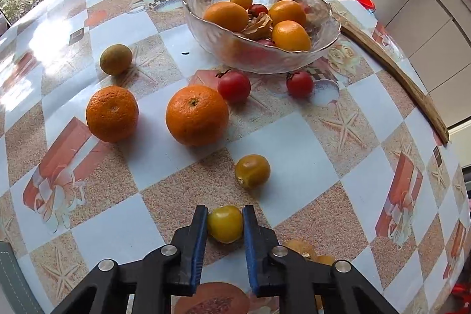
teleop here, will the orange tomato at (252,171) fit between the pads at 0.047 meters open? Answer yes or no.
Yes.

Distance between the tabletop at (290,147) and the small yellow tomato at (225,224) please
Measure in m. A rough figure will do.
Best guess: 0.07 meters.

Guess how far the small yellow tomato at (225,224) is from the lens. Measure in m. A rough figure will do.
The camera is 0.11 meters from the small yellow tomato at (225,224).

